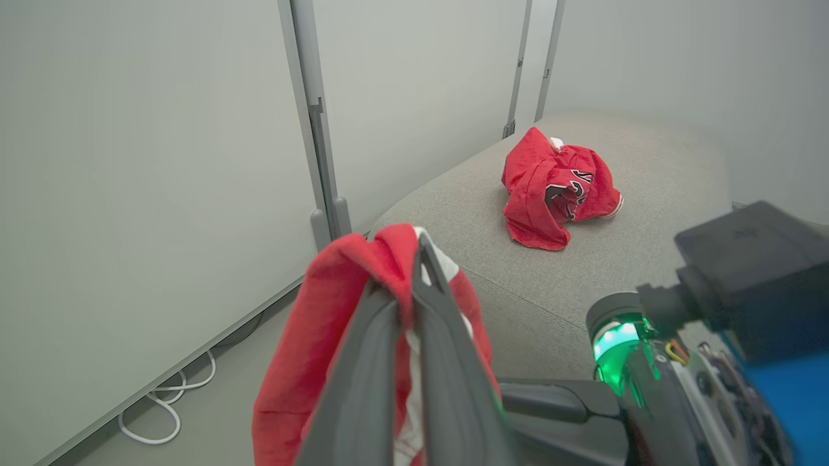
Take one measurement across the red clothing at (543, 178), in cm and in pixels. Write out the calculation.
True span ≈ 15.8 cm
Opposite edges: (519, 142), (571, 220)
Apparent span = √((571 - 519)² + (220 - 142)²) = 94 px
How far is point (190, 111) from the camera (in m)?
0.512
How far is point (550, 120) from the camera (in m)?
1.034
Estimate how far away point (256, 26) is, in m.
0.551
